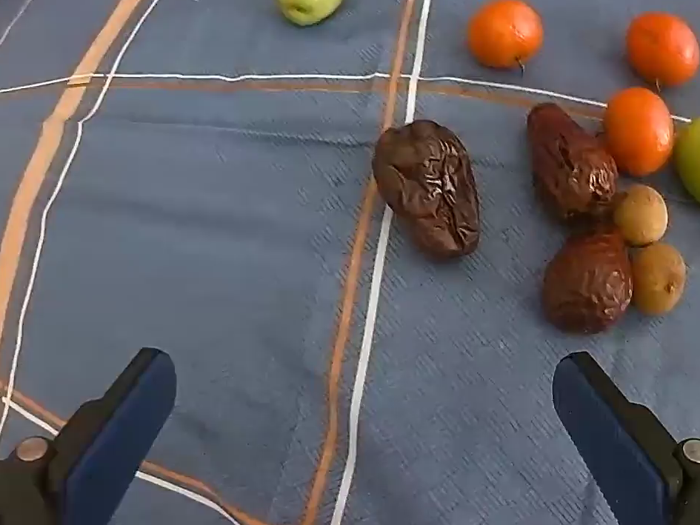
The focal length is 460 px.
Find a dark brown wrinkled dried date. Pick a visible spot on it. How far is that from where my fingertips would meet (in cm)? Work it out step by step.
Where the fingertips would meet: at (358, 335), depth ≈ 13.1 cm
Dark brown wrinkled dried date: at (424, 176), depth ≈ 16.5 cm
Ahead = object depth − fingertip depth = 16.5 − 13.1 = 3.4 cm
Right of the fingertips ≈ 2.4 cm
Down from the fingertips ≈ -5.0 cm
Distance = √(ahead² + right² + down²) = √(3.4² + 2.4² + (-5.0)²) = 6.5 cm
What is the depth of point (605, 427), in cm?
7.3
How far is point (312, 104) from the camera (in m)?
0.219
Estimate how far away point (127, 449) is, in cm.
7.5
